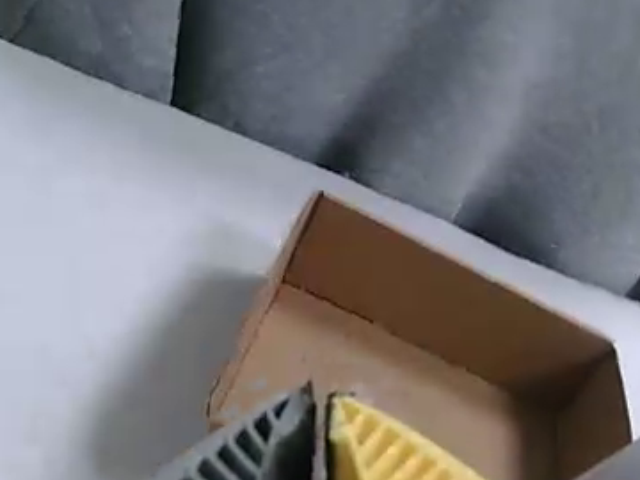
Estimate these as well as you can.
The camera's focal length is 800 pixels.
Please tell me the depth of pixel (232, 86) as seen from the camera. ~0.525 m
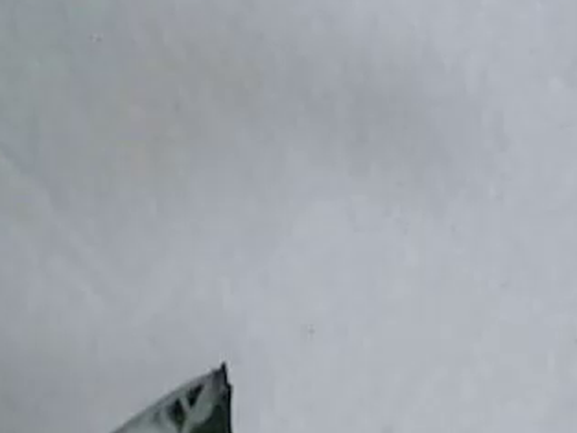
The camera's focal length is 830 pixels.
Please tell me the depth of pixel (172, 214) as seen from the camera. ~0.198 m
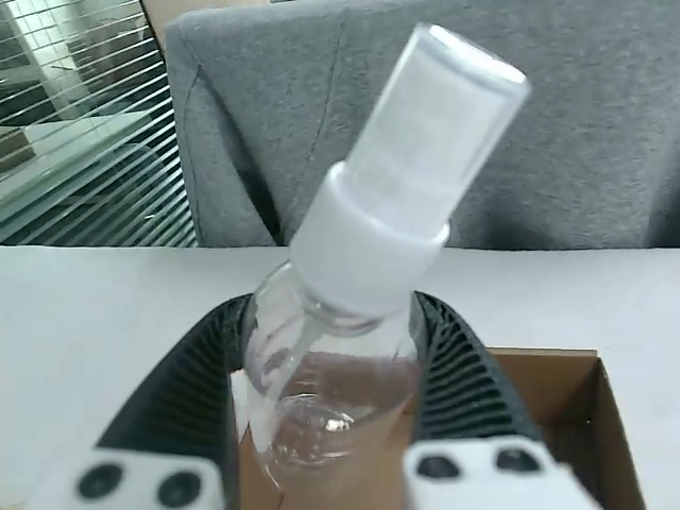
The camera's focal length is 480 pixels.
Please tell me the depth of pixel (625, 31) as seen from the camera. ~0.313 m
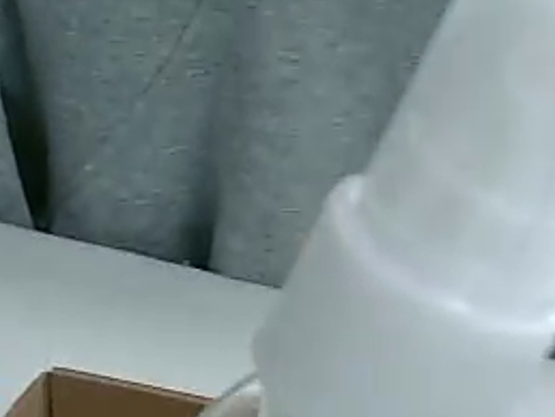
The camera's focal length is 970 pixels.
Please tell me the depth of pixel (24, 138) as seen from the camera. ~0.591 m
